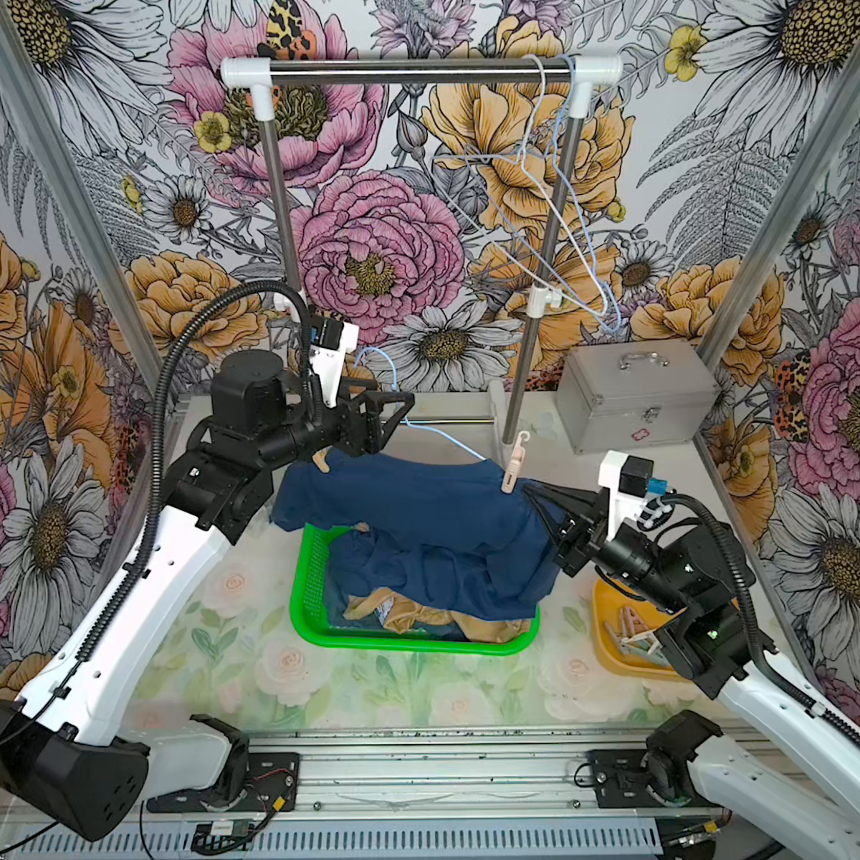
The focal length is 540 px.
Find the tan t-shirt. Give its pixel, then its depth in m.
(398, 616), 0.804 m
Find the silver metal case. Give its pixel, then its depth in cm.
(648, 404), 104.9 cm
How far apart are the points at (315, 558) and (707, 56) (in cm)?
95.3
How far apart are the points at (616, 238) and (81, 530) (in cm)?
108.3
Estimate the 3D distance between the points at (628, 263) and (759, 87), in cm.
30.7
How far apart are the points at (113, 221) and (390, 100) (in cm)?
52.5
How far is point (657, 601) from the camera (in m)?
0.58
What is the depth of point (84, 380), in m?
0.96
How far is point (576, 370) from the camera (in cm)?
108.5
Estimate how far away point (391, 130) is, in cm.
85.2
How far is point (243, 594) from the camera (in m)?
0.94
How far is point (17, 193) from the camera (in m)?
0.79
